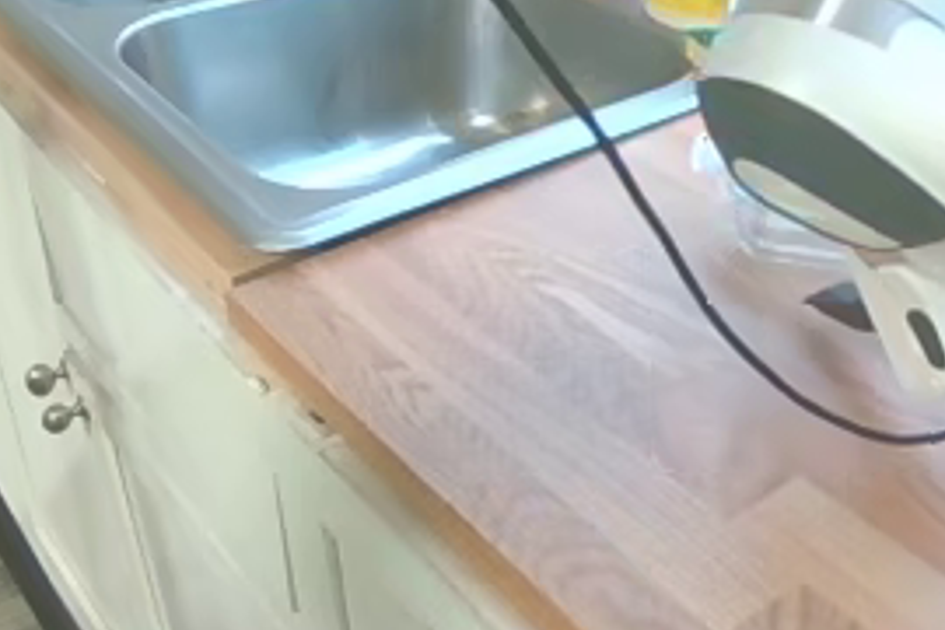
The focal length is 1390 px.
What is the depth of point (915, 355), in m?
0.664
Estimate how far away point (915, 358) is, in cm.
66.5
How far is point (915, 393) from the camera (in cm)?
67.8
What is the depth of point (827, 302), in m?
0.765
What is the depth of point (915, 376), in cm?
67.2
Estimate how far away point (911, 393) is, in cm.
68.3
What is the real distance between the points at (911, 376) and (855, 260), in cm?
6.2
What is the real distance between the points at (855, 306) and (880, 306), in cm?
5.0
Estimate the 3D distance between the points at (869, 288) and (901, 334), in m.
0.028
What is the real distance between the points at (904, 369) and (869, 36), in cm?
25.4
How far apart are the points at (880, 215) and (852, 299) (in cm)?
24.5
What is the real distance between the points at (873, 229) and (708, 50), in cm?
8.8
